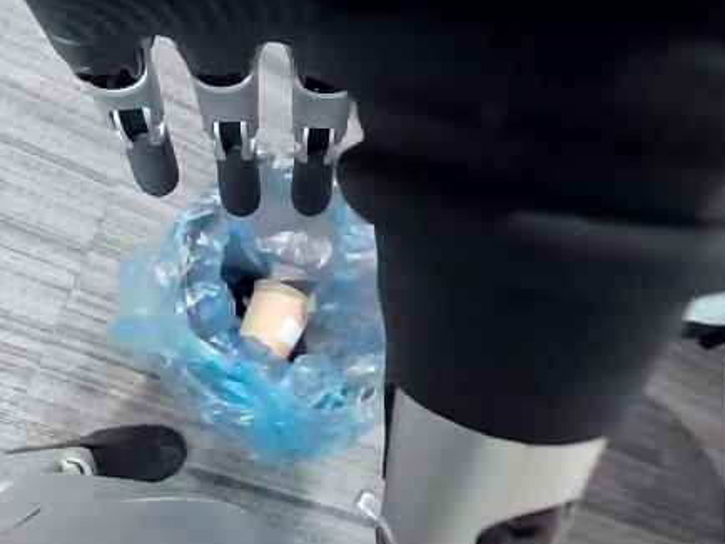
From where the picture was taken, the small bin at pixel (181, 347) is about 0.34 m away.
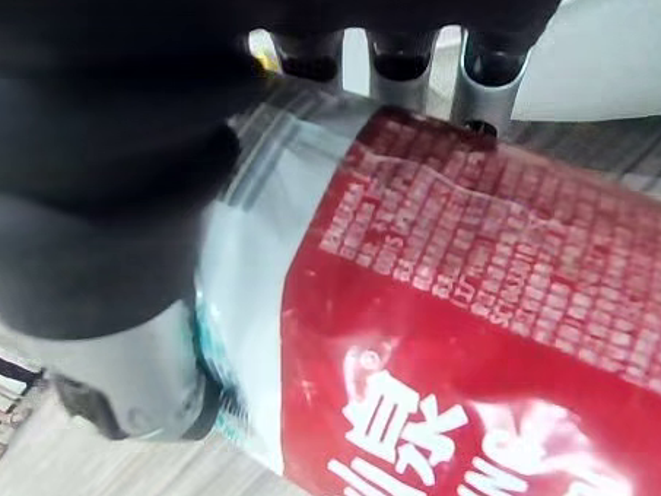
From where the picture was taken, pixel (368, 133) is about 0.08 m away.
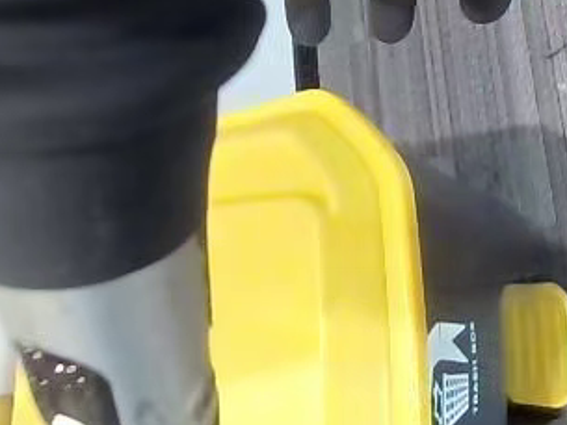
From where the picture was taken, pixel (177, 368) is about 0.07 m away.
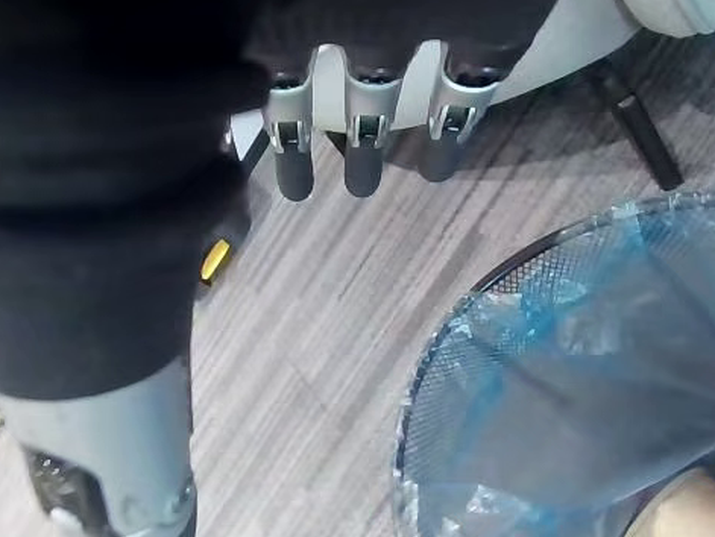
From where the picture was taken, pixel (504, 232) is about 0.68 m away.
